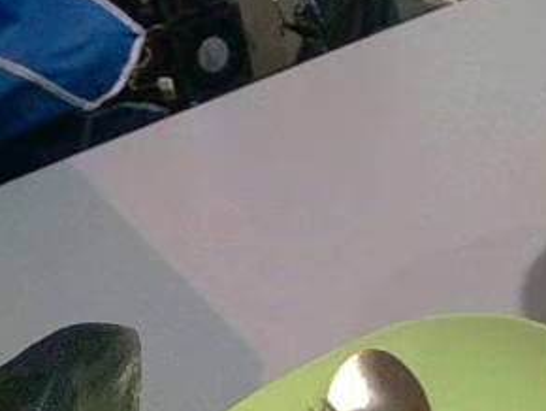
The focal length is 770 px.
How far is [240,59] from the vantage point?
1.079m

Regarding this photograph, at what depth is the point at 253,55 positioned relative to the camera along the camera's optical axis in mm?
1085

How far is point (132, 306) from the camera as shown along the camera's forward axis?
0.418 m

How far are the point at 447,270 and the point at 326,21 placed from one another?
604mm

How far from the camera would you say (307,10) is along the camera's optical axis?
0.960 m

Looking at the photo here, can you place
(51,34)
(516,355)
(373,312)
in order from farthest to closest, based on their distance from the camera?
1. (51,34)
2. (373,312)
3. (516,355)

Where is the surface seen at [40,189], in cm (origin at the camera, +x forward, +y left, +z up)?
(60.9, 18.1, 1.1)

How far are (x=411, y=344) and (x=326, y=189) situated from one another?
188 mm

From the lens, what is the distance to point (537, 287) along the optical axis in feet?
1.122

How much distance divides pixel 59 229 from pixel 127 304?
0.442 ft

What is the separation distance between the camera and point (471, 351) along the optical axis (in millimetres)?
294

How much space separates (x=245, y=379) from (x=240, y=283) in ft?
0.285

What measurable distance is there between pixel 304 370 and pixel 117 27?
1.910 feet

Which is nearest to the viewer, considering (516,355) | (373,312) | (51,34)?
(516,355)

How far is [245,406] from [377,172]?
0.226 metres

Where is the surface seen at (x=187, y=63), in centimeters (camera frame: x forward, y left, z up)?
(104.7, 11.2, 18.7)

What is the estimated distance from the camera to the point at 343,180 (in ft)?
1.600

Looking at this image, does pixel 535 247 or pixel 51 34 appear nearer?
pixel 535 247

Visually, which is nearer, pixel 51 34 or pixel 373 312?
pixel 373 312

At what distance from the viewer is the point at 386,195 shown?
45.6 centimetres

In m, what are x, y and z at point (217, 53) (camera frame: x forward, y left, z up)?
(1.063, 0.073, 0.203)

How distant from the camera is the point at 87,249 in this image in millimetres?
492
